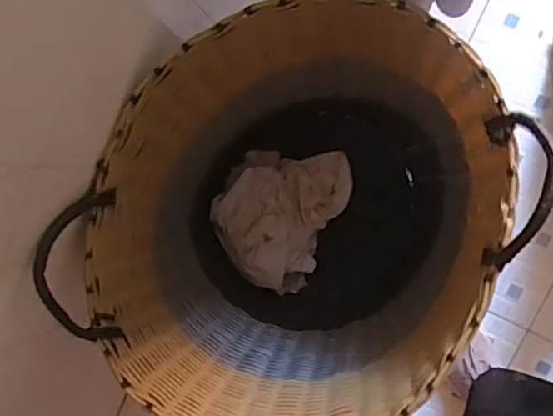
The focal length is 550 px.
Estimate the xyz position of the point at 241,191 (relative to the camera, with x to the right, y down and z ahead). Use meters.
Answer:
(-0.057, -0.027, 0.905)

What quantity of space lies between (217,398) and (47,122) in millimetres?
359

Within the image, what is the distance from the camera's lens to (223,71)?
24.81 inches

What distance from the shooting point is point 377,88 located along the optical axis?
79.9 centimetres

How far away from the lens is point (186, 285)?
803mm

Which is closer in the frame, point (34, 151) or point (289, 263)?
point (34, 151)

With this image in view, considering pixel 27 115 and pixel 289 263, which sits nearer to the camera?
pixel 27 115

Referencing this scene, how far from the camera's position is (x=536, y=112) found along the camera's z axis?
0.93m

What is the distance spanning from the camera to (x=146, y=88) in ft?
1.85

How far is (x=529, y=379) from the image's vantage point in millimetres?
856

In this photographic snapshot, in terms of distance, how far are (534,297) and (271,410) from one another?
0.55m

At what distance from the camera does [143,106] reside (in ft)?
1.87

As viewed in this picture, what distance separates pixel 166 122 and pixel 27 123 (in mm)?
148

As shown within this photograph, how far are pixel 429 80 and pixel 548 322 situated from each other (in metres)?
0.55

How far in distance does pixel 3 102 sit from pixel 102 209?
0.453 feet

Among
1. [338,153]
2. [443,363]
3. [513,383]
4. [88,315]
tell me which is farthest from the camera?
[338,153]

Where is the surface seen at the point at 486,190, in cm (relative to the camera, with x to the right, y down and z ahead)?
(23.2, -1.9, 61.9)

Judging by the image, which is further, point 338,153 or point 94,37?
point 338,153

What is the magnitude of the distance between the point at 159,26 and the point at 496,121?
44.5 cm

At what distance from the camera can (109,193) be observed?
58.5cm

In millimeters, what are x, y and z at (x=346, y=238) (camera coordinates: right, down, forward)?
(125, 55, 986)

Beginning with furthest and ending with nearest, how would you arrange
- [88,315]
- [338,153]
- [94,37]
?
[338,153]
[94,37]
[88,315]

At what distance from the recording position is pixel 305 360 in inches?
29.33
